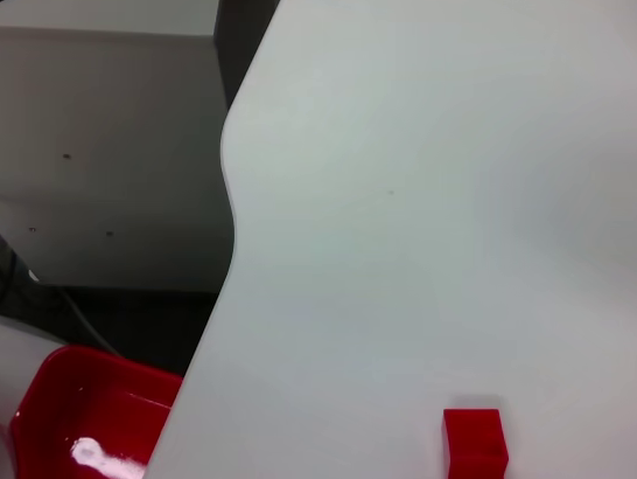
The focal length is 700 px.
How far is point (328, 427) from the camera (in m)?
0.212
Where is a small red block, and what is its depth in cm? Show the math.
Location: (477, 456)
Edges: (448, 460), (508, 456)
Span in pixels = √((508 − 448)² + (460 − 456)²) = 60 px
Real span ≈ 1.6 cm
Distance = focal length × real span / span in pixels = 700 × 1.6 / 60 = 18.7 cm
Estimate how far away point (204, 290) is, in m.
0.951
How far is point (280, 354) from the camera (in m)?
0.223
